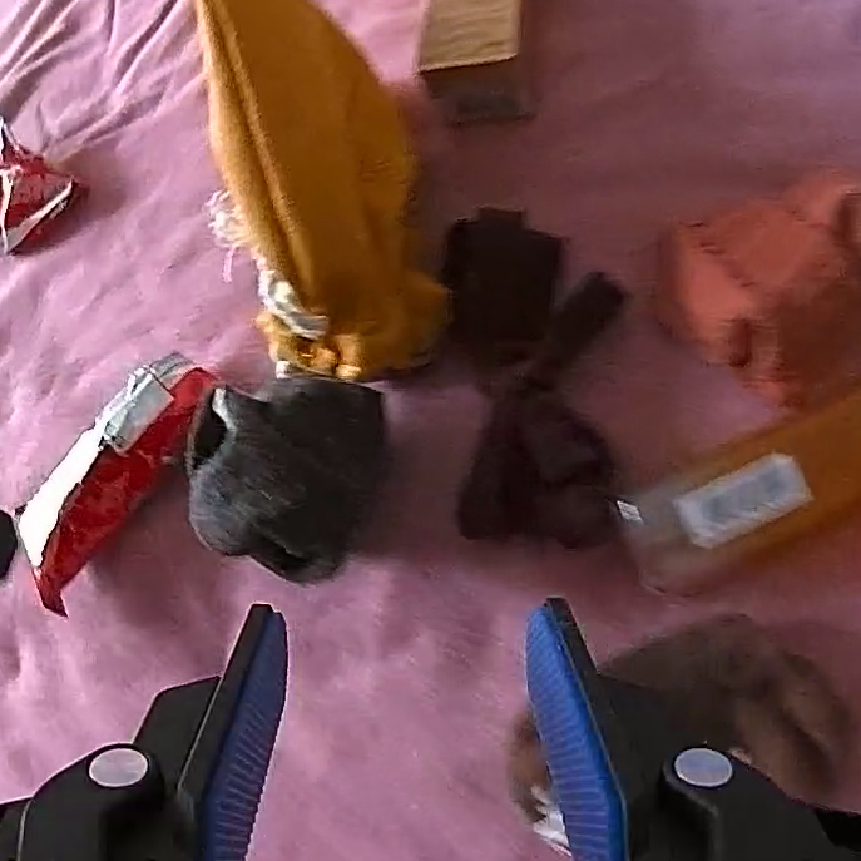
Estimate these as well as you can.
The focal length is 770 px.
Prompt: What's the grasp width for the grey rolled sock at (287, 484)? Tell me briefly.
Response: Around 5.8 centimetres, I'd say.

